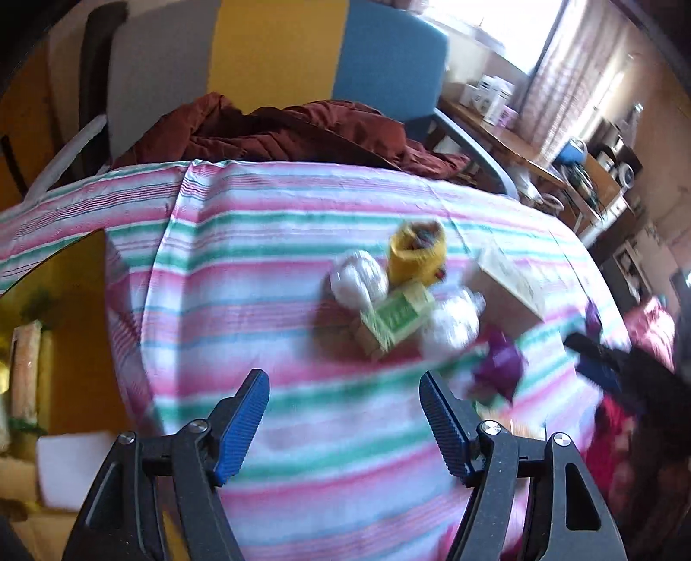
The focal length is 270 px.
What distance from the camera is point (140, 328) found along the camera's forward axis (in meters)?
0.17

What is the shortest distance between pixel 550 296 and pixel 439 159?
35.5 cm

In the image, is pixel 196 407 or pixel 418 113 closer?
pixel 196 407

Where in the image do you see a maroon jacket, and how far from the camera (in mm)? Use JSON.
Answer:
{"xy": [276, 129], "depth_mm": 370}

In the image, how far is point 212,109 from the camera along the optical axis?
34.5cm

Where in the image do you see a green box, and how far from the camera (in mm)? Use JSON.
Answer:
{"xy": [395, 319], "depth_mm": 194}

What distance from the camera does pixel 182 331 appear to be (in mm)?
183

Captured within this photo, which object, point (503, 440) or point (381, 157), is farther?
point (381, 157)

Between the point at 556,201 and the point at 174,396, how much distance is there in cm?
123.7

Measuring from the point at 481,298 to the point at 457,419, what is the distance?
174 mm

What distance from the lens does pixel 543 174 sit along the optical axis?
74.1 cm

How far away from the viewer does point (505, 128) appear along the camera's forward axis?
3.149 feet

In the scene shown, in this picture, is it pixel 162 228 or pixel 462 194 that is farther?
pixel 462 194

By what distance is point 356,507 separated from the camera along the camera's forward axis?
5.52 inches

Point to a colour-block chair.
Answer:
[276,60]

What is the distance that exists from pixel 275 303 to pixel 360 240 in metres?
0.11

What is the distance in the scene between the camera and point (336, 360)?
0.646ft

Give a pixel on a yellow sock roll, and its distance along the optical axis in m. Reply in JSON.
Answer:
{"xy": [416, 253], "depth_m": 0.198}

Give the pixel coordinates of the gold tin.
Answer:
(64, 302)

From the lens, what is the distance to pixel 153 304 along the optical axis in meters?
0.18

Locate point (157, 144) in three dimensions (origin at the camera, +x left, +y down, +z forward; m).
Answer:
(0.319, -0.272, 0.310)

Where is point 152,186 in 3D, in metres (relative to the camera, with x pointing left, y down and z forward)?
(0.243, -0.148, 0.248)
